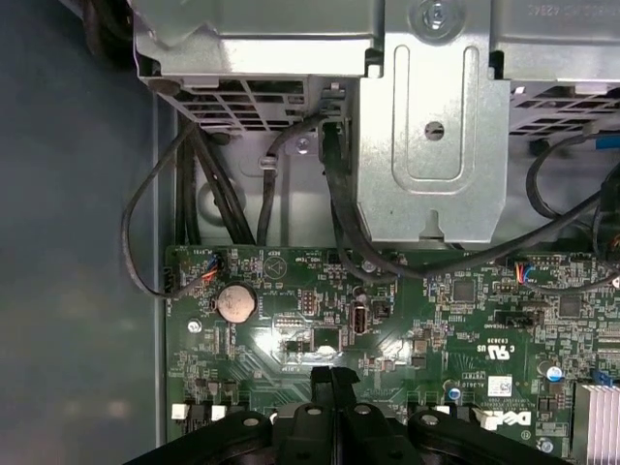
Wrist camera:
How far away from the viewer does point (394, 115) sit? 123 mm.
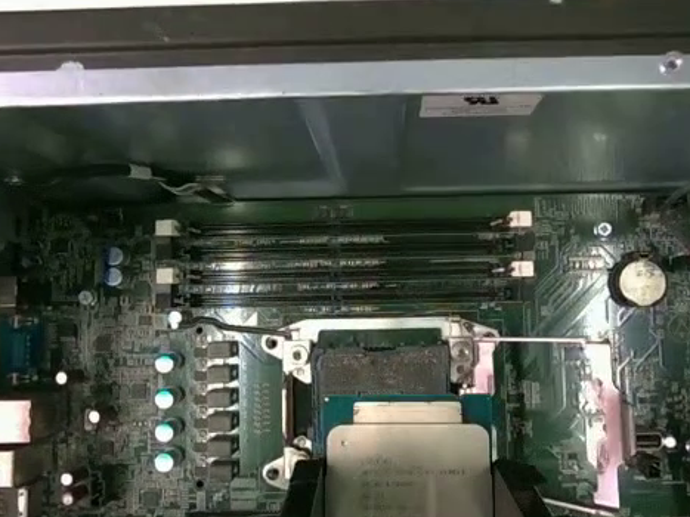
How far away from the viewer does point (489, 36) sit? 110 mm.
